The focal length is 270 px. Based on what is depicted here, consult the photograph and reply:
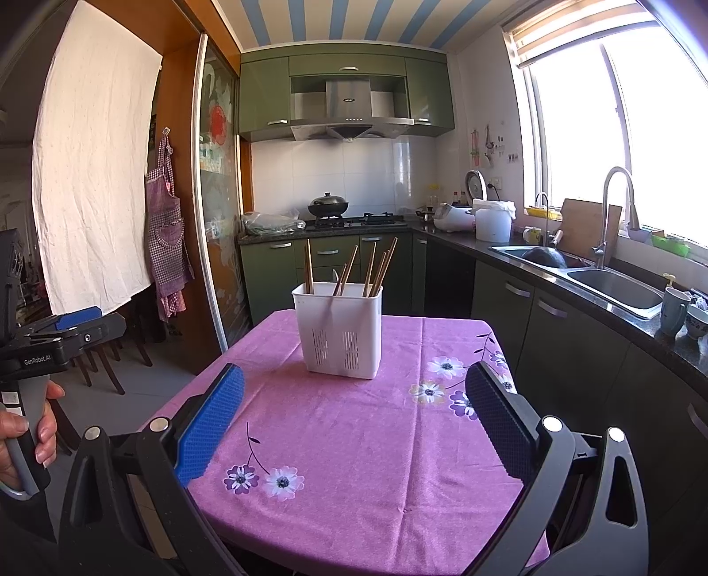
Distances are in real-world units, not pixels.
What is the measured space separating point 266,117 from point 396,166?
4.046 feet

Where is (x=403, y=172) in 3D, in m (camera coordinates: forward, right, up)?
(2.313, 0.482, 1.101)

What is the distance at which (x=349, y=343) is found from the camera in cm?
44.2

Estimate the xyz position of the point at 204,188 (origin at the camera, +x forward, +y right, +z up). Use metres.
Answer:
(1.297, -0.828, 0.581)

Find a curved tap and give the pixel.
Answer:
[605,209]

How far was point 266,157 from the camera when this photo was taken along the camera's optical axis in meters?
2.13

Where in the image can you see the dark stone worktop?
(460, 237)

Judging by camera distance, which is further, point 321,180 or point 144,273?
point 321,180

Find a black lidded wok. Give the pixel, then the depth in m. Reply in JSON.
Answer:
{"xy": [328, 205], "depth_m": 1.956}

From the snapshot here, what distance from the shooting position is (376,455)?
0.31m

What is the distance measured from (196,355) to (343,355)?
4.822ft

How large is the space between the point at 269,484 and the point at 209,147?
5.591 feet

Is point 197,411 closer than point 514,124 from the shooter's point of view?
Yes

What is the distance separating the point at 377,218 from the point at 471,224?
0.80 meters

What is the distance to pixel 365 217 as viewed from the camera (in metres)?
2.21

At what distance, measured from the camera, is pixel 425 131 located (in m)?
2.03

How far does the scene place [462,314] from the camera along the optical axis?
51.09 inches

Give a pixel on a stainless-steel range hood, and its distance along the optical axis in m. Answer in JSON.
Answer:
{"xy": [350, 111], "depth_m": 1.808}

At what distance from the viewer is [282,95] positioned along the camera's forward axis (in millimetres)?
1644

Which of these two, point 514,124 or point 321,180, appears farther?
point 321,180

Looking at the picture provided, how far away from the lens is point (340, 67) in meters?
1.60
